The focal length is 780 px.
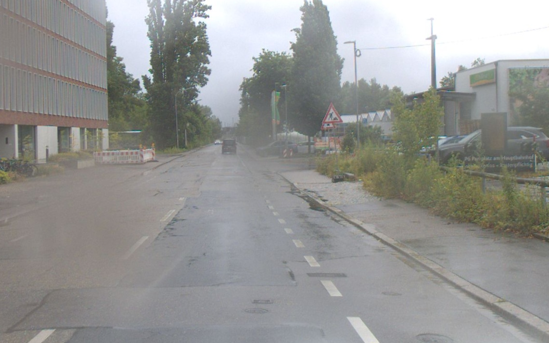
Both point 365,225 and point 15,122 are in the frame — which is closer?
point 365,225

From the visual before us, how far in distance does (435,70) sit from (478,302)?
17.5 metres

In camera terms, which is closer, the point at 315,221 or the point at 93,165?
the point at 315,221

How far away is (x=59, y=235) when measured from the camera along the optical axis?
14.7 metres

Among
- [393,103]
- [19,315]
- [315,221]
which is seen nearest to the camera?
[19,315]

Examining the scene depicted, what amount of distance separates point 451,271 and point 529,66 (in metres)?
67.6

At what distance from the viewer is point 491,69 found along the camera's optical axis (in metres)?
75.8

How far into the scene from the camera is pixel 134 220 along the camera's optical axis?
1795 centimetres

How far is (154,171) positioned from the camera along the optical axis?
7031 cm

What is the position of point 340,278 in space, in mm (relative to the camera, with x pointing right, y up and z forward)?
(796, -1230, 9494)

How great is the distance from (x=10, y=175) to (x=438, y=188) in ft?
86.3

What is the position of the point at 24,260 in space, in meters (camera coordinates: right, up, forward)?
(-3.70, -1.26, 11.48)

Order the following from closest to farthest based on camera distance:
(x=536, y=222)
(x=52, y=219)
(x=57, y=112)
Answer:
(x=536, y=222) < (x=52, y=219) < (x=57, y=112)

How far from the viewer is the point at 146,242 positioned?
1311 centimetres

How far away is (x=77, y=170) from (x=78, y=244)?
4362 cm

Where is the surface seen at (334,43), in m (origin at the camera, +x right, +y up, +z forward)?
(5.65, 11.61, 73.56)

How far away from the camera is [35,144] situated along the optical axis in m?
60.7

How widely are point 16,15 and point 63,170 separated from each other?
534 inches

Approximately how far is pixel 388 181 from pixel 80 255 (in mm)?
12490

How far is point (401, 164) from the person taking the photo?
21.8m

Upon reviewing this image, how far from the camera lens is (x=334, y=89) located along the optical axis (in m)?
72.7

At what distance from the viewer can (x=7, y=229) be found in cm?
1705

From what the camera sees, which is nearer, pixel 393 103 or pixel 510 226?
pixel 510 226
